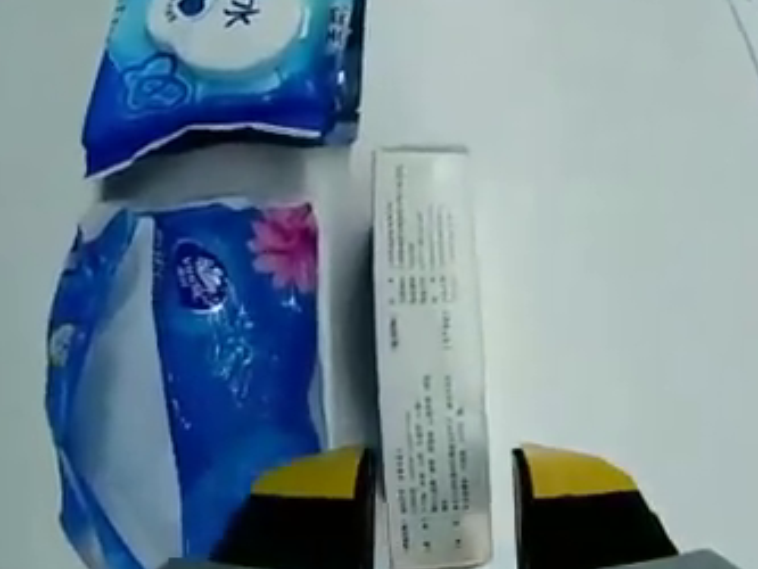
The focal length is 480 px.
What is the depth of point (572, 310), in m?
0.194
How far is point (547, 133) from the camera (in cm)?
21.4
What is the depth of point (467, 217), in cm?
13.1
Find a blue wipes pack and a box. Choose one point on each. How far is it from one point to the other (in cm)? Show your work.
Blue wipes pack: pixel (231, 19), depth ≈ 16.4 cm
Box: pixel (429, 310), depth ≈ 12.2 cm
Offset across the image ≈ 13.4 cm
Depth offset = 16.4 - 12.2 = 4.2 cm
Straight-line distance = √(offset across the image² + depth offset²) = √(13.4² + 4.2²) = 14.0 cm
